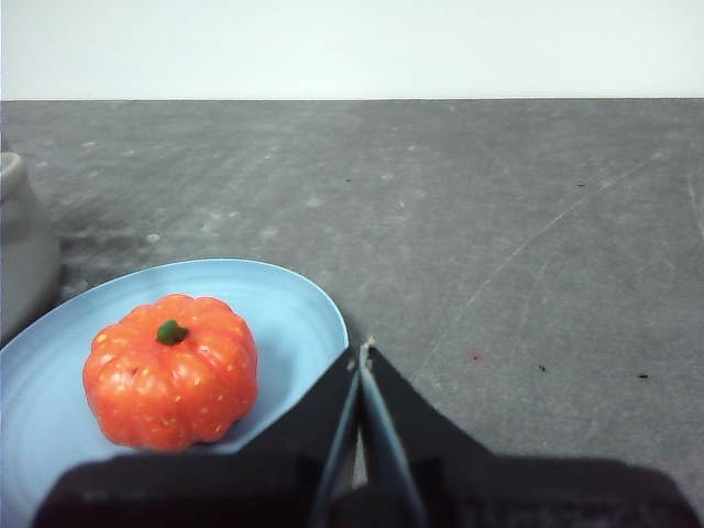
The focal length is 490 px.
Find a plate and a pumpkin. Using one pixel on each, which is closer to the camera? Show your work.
Plate: pixel (292, 309), depth ~ 32.5 cm
Pumpkin: pixel (172, 371), depth ~ 22.0 cm
Compare the depths: 22.0 < 32.5
Closer to the camera: pumpkin
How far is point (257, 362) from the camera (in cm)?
26.9
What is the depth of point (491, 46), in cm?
67.9
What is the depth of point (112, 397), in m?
0.216
